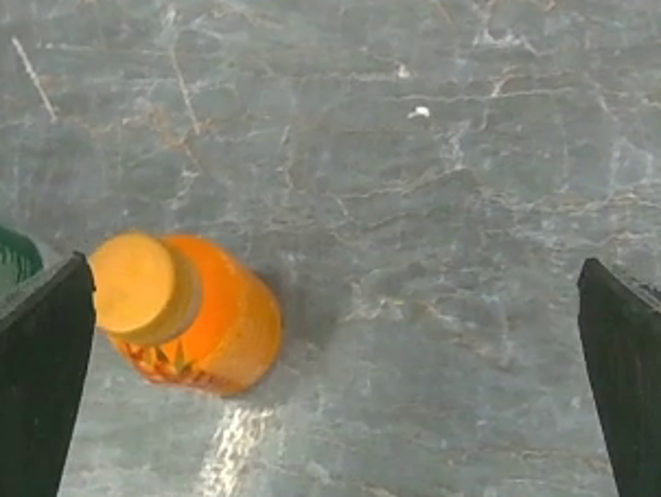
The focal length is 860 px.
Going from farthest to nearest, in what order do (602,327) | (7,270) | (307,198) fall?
(307,198), (7,270), (602,327)

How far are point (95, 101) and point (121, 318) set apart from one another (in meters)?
0.206

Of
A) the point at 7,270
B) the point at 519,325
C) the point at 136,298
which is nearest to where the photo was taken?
the point at 136,298

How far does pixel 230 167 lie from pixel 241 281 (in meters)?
0.107

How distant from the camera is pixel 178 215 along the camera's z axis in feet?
1.498

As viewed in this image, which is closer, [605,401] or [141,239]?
[605,401]

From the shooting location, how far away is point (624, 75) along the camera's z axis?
0.427m

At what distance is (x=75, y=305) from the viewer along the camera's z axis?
0.469ft

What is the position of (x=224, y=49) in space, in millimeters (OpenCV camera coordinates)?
(-60, -113, 478)

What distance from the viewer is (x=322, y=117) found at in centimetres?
45.5

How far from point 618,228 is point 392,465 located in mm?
154

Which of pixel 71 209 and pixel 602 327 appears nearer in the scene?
pixel 602 327

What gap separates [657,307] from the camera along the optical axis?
11.8cm

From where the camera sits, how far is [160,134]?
472mm

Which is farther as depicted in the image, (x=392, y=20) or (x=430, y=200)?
(x=392, y=20)

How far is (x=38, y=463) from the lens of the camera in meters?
0.127

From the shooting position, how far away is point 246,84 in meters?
0.469

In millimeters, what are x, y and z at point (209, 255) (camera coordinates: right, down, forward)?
(-50, 2, 357)

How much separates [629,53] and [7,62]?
1.165ft

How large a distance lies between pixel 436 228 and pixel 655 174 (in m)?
0.110

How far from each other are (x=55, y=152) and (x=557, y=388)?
0.973 ft

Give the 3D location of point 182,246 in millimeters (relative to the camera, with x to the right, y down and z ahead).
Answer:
(-60, -1, 349)

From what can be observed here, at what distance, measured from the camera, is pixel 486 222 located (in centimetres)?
42.3
